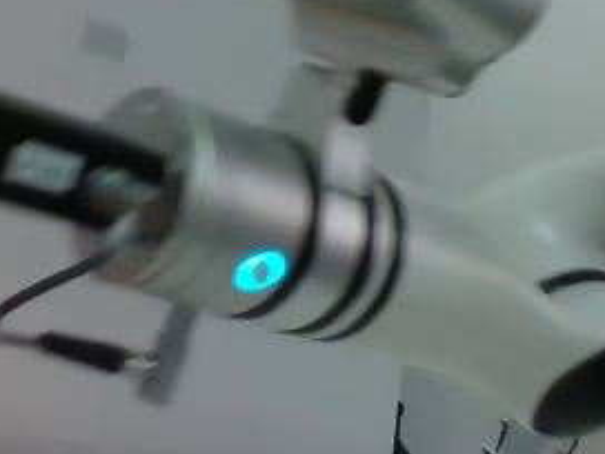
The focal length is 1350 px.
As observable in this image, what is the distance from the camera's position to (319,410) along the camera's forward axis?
82.3 centimetres

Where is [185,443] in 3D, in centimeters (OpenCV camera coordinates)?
(-7.1, 13.1, 82.8)

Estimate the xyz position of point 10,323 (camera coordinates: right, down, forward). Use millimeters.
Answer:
(-181, 60, 838)

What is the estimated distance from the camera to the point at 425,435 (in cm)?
238.6

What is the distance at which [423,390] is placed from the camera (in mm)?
2362

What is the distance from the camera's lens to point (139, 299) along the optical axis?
0.83 meters

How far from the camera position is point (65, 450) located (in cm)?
83.3

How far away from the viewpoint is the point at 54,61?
82.7cm

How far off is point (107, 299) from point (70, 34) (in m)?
0.17

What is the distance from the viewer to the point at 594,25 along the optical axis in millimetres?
2299

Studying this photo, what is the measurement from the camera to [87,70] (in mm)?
827

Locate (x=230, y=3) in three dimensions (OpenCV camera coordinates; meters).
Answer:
(-0.044, -0.136, 0.817)

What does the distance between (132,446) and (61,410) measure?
0.161 ft

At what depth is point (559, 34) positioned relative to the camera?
2305mm
